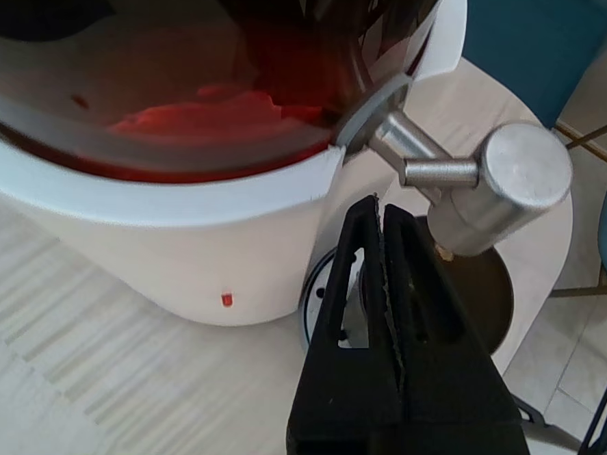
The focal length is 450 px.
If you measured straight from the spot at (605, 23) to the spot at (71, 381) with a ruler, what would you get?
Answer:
115.2 cm
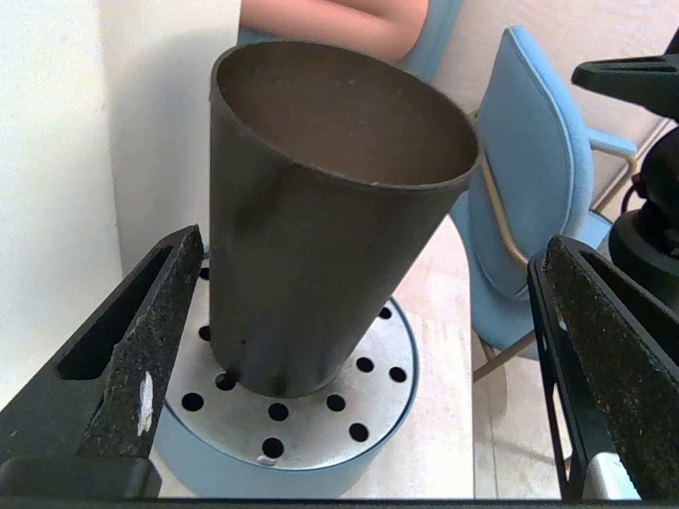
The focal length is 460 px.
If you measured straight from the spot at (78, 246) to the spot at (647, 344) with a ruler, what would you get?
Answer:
14.1 cm
